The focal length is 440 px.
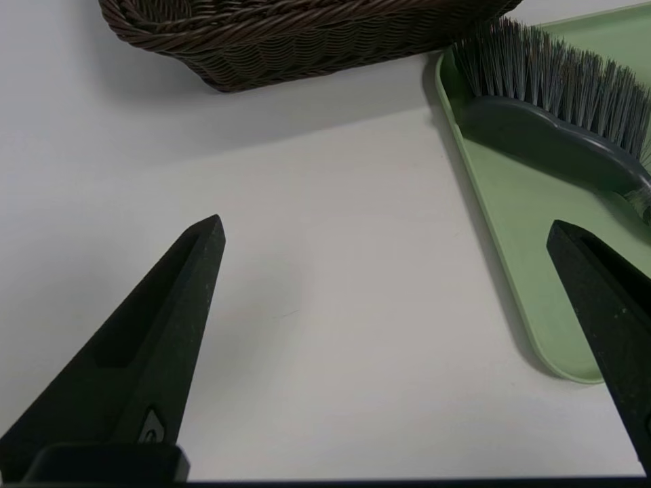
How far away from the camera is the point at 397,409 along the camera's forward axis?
0.888ft

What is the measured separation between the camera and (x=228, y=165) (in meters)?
0.33

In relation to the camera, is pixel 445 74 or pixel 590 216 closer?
pixel 590 216

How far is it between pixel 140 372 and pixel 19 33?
414 millimetres

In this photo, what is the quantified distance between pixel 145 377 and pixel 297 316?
217mm

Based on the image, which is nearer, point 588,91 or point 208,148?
point 588,91

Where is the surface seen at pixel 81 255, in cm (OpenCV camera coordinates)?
(-16.7, 0.8, 30.9)

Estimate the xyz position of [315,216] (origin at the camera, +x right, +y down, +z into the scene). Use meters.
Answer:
(-0.006, -0.019, 0.312)

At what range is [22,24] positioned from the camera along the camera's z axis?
1.221 ft

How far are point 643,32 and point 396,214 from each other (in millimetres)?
271

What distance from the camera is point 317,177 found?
1.053 feet

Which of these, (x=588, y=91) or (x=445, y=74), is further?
(x=445, y=74)

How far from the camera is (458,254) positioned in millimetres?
299

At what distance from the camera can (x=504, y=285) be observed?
0.29m

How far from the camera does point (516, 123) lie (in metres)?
0.28

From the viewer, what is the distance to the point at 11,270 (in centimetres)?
30.8

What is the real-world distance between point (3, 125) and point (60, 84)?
0.05 metres

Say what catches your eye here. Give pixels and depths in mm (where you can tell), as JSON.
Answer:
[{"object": "brush", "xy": [571, 146], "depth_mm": 279}, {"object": "dark basket", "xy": [299, 36]}]
